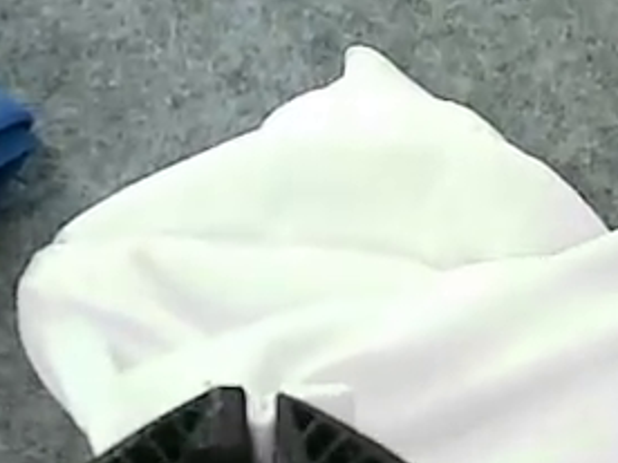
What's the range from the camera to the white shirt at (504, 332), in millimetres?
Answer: It's roughly 164 mm from the lens.
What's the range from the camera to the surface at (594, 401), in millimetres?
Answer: It's roughly 165 mm from the lens.
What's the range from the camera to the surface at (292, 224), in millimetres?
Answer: It's roughly 167 mm from the lens.
